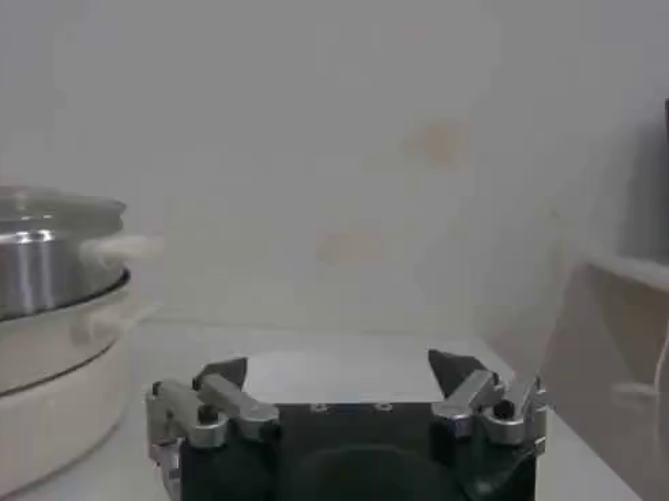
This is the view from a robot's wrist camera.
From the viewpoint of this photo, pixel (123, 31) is 660 millimetres away.
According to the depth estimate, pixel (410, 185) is 717 millimetres from the camera.
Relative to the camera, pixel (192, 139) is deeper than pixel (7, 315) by 382 millimetres.
